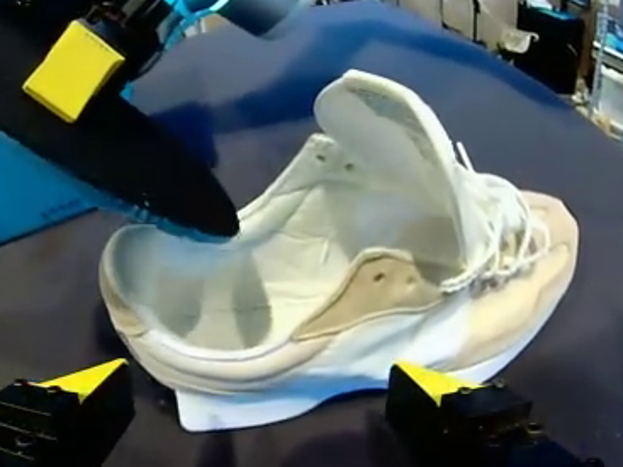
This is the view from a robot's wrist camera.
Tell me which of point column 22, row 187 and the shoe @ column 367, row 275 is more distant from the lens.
Point column 22, row 187.

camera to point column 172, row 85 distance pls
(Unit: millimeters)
561 millimeters.

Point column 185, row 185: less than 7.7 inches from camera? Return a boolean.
True

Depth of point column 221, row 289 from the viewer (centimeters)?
19.1 centimeters.

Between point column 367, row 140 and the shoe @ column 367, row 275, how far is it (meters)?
0.059 meters.

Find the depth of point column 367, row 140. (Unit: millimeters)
149 millimeters.

